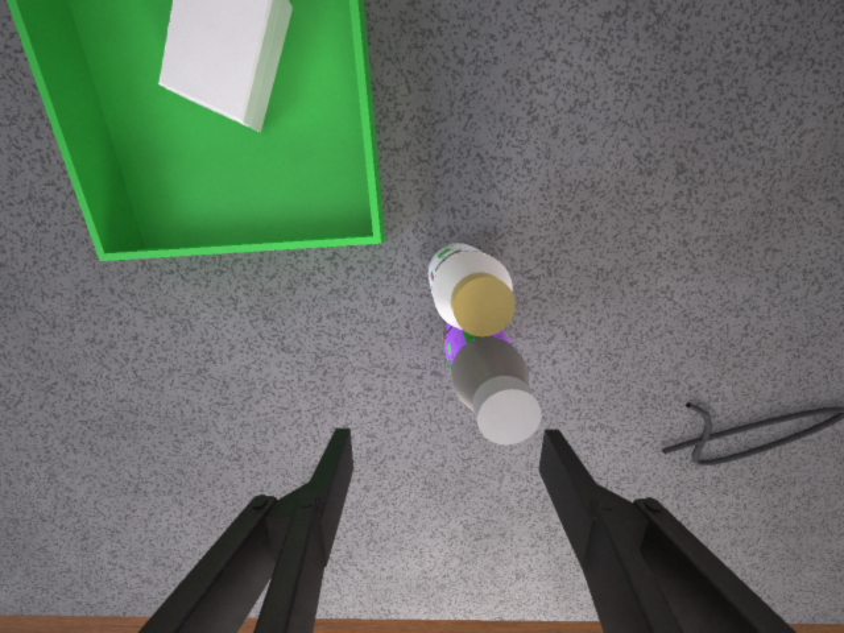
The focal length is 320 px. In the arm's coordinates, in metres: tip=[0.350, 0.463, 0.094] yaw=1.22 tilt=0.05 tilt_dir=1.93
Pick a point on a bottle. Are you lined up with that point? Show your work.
Bottle: at (492, 384)
Where the gripper would land: (430, 342)
Error right in the image ≈ 0.023 m
Error up in the image ≈ 0.023 m (as if seen from straight overhead; perspective puts the point's pixel below the landing spot)
Image right, in the arm's axes = (cos(yaw), sin(yaw)) = (cos(1.22), sin(1.22)) = (0.344, 0.939)
Image up, in the arm's axes = (-sin(yaw), cos(yaw)) = (-0.939, 0.344)
Move = error right · image right + error up · image up = 0.023 · (0.344, 0.939) + 0.023 · (-0.939, 0.344) = (-0.014, 0.030) m
New position = tip + move = (0.350, 0.463) + (-0.014, 0.030) = (0.336, 0.493) m
Distance to move = √((-0.014)² + 0.030²) = 0.033 m
Lined up (within 0.02 m)? 0.033 ≥ 0.02, so no
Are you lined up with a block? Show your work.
Block: at (226, 54)
Where the gripper would land: (430, 342)
Error right in the image ≈ -0.118 m
Error up in the image ≈ 0.186 m
Image right, in the arm's axes = (cos(yaw), sin(yaw)) = (cos(1.22), sin(1.22)) = (0.344, 0.939)
Image up, in the arm's axes = (-sin(yaw), cos(yaw)) = (-0.939, 0.344)
Move = error right · image right + error up · image up = -0.118 · (0.344, 0.939) + 0.186 · (-0.939, 0.344) = (-0.215, -0.047) m
New position = tip + move = (0.350, 0.463) + (-0.215, -0.047) = (0.135, 0.416) m
Distance to move = √((-0.215)² + (-0.047)²) = 0.220 m
Lined up (within 0.02 m)? 0.220 ≥ 0.02, so no
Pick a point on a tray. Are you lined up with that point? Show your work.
Tray: at (198, 154)
Where the gripper would land: (430, 342)
Error right in the image ≈ -0.158 m
Error up in the image ≈ 0.139 m
Image right, in the arm's axes = (cos(yaw), sin(yaw)) = (cos(1.22), sin(1.22)) = (0.344, 0.939)
Image up, in the arm's axes = (-sin(yaw), cos(yaw)) = (-0.939, 0.344)
Move = error right · image right + error up · image up = -0.158 · (0.344, 0.939) + 0.139 · (-0.939, 0.344) = (-0.185, -0.101) m
New position = tip + move = (0.350, 0.463) + (-0.185, -0.101) = (0.165, 0.362) m
Distance to move = √((-0.185)² + (-0.101)²) = 0.211 m
Lined up (within 0.02 m)? 0.211 ≥ 0.02, so no
